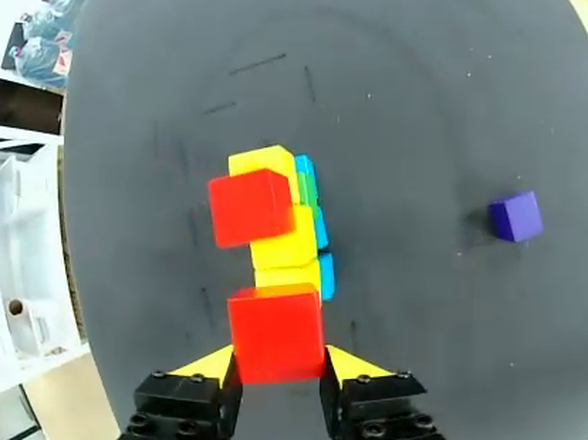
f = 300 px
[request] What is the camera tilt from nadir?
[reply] ~14 degrees.
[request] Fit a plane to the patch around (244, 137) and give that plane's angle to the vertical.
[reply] ~90 degrees.
